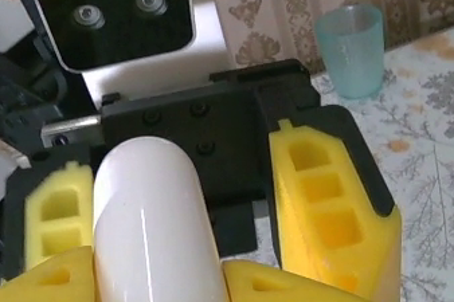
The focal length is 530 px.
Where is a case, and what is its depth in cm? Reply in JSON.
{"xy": [149, 259], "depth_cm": 7.6}
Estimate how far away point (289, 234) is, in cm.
13.8
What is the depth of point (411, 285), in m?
0.42
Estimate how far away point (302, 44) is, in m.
0.78
